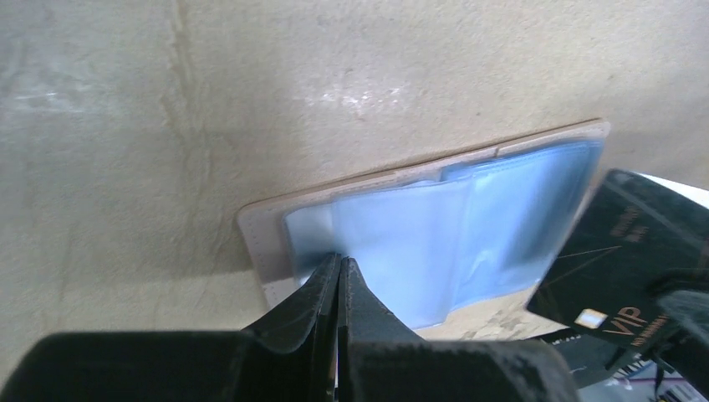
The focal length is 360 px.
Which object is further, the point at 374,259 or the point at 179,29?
the point at 374,259

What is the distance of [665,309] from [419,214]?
0.346 feet

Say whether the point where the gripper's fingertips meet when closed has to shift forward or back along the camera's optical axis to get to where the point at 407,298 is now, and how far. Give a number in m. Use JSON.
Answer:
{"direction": "forward", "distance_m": 0.031}

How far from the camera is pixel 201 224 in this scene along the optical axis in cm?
12.1

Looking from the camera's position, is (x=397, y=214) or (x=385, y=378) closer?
(x=385, y=378)

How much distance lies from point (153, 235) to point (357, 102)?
3.14 inches

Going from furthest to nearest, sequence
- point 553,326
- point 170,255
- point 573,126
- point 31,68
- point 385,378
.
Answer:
point 553,326
point 573,126
point 170,255
point 31,68
point 385,378

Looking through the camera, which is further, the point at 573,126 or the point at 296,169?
the point at 573,126

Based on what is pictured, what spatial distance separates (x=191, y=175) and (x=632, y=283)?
0.177 meters

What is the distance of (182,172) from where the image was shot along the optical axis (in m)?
0.108

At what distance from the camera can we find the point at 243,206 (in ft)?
0.402

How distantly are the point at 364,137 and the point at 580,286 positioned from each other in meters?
0.121

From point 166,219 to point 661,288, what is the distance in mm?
190

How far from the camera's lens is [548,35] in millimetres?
122

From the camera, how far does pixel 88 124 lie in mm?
92

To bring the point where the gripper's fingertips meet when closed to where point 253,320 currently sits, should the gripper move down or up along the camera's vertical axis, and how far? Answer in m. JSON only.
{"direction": "down", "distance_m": 0.028}

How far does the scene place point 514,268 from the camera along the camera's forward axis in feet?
0.638

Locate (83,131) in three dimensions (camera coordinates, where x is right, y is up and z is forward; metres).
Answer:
(-0.072, 0.019, 0.092)

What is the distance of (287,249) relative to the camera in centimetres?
13.9

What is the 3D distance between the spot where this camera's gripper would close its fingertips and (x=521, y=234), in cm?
9.4

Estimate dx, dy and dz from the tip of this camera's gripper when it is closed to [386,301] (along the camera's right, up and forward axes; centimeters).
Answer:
(2.1, -2.4, 2.8)

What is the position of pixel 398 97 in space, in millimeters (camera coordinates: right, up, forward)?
(12, 35, 117)

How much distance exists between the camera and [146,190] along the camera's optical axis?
10.8 centimetres

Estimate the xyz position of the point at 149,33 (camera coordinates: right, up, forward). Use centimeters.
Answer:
(-5.0, 4.1, 8.4)

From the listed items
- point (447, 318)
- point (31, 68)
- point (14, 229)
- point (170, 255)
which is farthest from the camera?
point (447, 318)

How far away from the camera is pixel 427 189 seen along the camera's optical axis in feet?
0.460

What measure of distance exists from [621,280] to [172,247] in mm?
180
